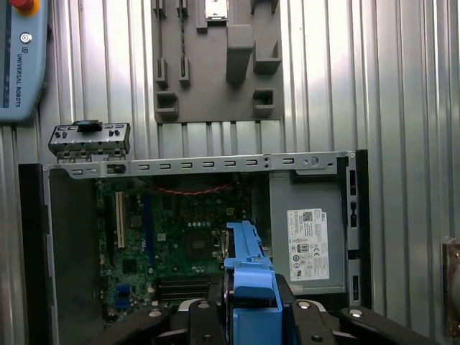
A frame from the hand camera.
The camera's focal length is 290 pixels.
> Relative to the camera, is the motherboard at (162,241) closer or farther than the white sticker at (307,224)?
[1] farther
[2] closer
[1]
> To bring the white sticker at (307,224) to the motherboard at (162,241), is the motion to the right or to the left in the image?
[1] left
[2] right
[1]
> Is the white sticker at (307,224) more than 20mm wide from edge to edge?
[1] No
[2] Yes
[2]
